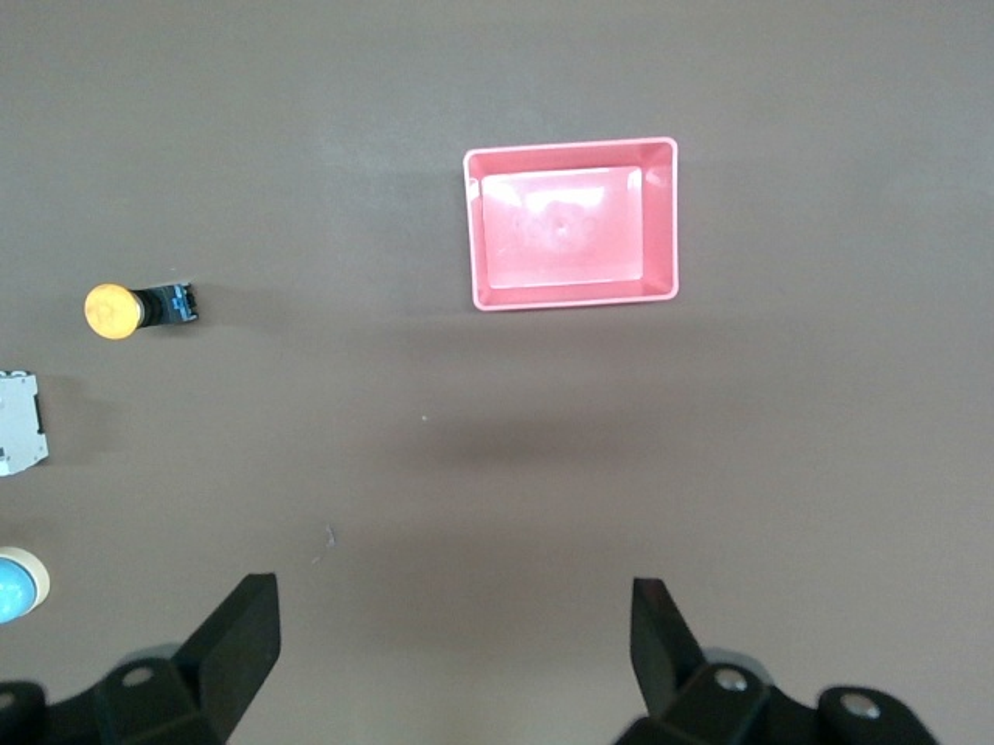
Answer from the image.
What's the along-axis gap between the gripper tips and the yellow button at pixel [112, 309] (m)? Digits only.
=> 0.267
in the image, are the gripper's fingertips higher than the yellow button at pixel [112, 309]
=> no
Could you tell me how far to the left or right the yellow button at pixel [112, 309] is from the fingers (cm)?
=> 25.9 left
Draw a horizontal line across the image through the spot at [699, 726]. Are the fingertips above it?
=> yes
